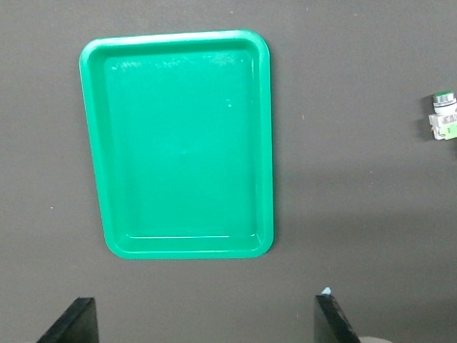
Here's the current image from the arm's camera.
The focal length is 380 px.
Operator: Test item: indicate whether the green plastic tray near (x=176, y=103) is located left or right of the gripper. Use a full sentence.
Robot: Compared with the jaws, the green plastic tray near (x=176, y=103) is off to the left.
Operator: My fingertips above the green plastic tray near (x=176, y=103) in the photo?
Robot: No.
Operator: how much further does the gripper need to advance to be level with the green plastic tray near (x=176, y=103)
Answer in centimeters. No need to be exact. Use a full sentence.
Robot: Projected onto the approach axis, the distance from the fingertips to the green plastic tray near (x=176, y=103) comes to 40 cm.
